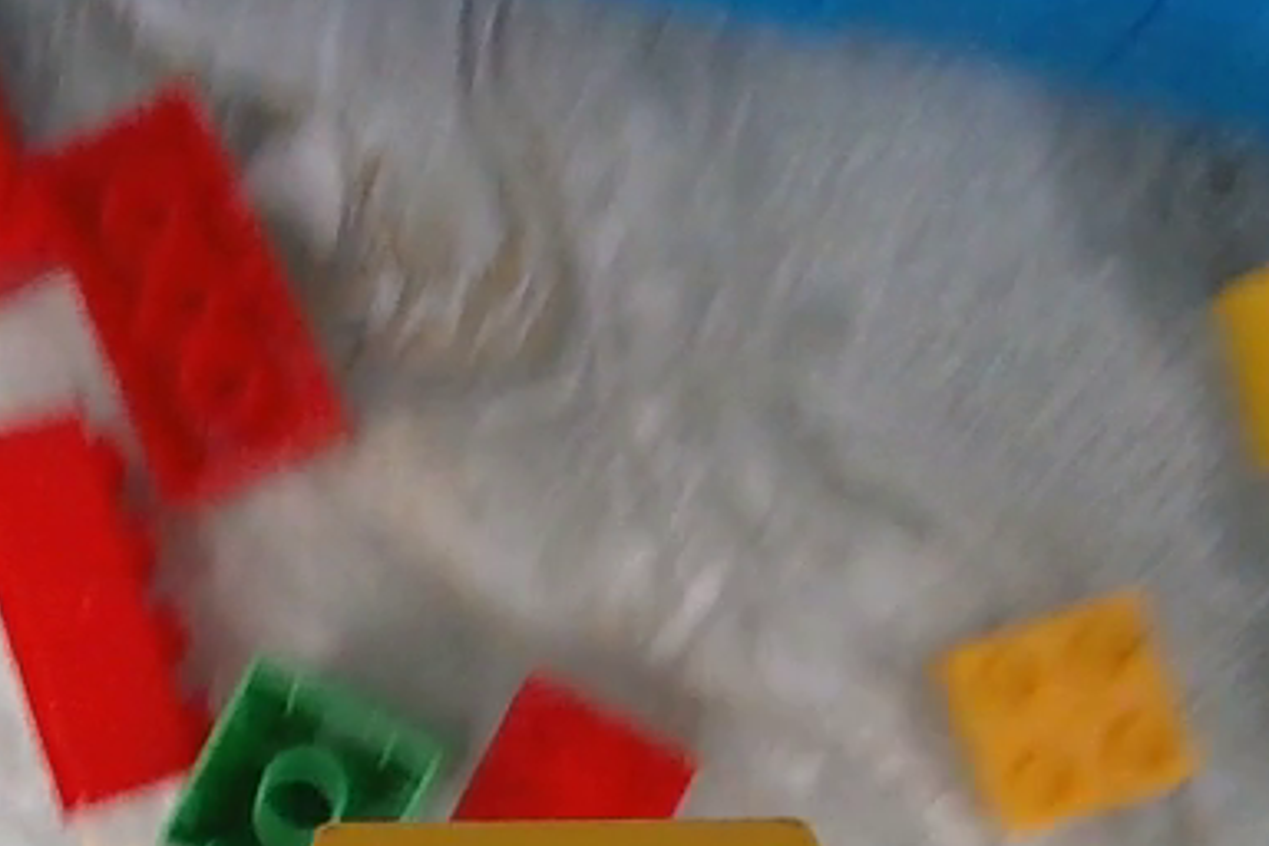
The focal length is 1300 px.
If you're looking at the green cube at (302, 751) in the image and want to look at the yellow brick at (1065, 712) next, which way do you shift your gaze, left or right?
right
If the aim is to nudge the yellow brick at (1065, 712) so it ends up nearer the green cube at (302, 751), should the gripper contact the yellow brick at (1065, 712) on its right or left side from the camera's perspective?
right
